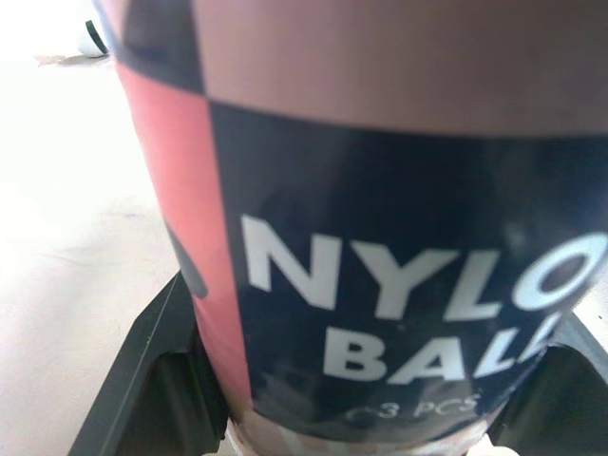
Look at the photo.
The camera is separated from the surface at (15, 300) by 12.1 centimetres.
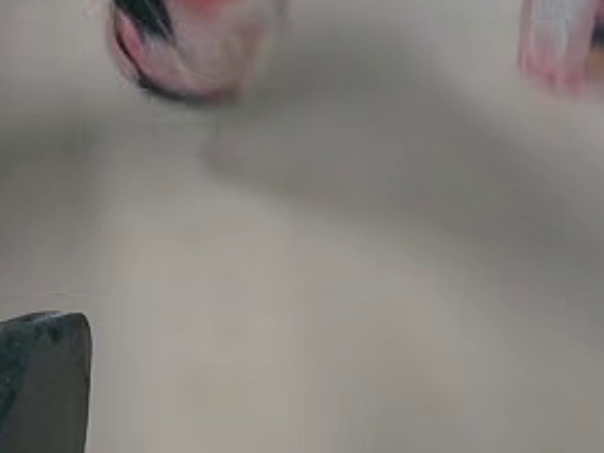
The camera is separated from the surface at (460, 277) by 28.7 centimetres.
